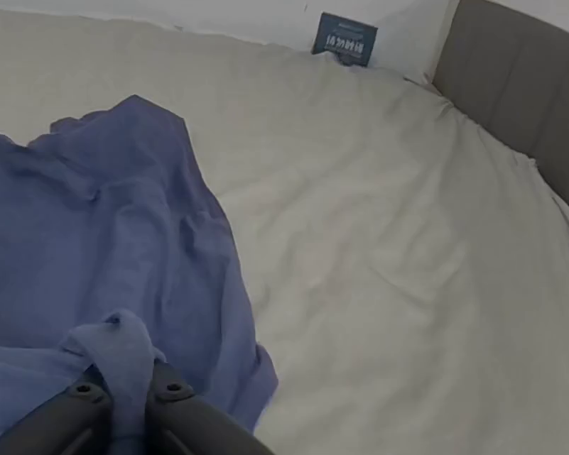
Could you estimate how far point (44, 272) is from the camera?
0.812ft

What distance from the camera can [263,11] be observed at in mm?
1031

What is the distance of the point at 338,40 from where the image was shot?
111.7 cm

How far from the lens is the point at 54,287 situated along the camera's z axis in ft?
0.80

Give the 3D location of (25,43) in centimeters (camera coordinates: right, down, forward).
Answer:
(-45.3, -34.5, 57.6)

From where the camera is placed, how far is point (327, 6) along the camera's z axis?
3.449 feet

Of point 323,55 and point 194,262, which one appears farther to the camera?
point 323,55

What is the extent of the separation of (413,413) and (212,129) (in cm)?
38.5

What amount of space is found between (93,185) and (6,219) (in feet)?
0.27

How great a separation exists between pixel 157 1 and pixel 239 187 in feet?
2.75

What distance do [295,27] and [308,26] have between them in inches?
1.50

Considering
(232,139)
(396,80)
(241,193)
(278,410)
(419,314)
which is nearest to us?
(278,410)

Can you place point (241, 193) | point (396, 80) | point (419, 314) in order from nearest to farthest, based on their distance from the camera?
point (419, 314), point (241, 193), point (396, 80)

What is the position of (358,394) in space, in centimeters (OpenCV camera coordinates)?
(6.1, 12.0, 28.6)

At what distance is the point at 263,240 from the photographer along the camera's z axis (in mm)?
366

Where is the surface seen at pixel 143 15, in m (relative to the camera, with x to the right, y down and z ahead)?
(-0.357, -0.596, 0.971)

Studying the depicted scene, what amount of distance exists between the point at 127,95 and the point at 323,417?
0.46 meters

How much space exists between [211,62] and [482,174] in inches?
20.74

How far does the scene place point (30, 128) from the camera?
0.37 meters

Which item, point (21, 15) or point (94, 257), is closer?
point (94, 257)

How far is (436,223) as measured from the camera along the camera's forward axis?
0.49 m

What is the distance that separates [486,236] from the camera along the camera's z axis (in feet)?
1.64

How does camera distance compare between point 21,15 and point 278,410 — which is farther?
point 21,15
